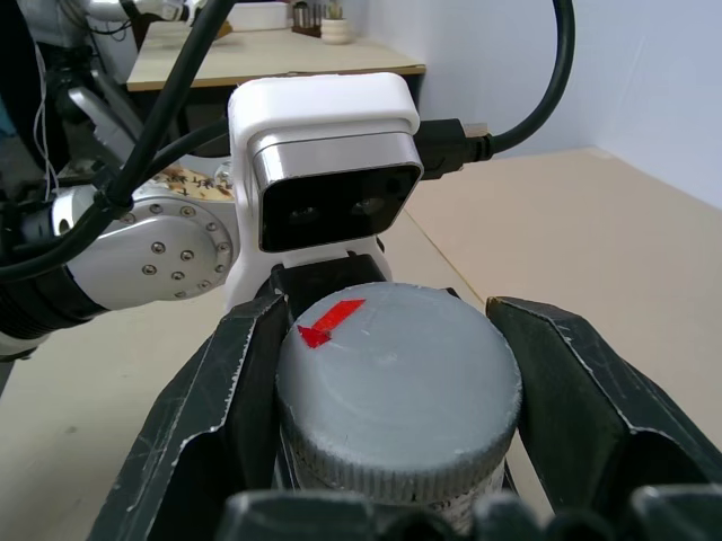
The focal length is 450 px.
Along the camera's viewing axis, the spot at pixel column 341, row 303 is 10 centimeters out.
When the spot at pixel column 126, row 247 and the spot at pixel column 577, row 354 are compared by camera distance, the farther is the spot at pixel column 126, row 247.
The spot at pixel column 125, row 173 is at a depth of 12 centimeters.
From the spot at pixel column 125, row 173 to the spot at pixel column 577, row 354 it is 12 centimeters.
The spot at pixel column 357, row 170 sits 11 centimeters from the camera.
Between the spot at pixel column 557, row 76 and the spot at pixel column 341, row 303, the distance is 10 centimeters.
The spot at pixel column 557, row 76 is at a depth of 13 centimeters.
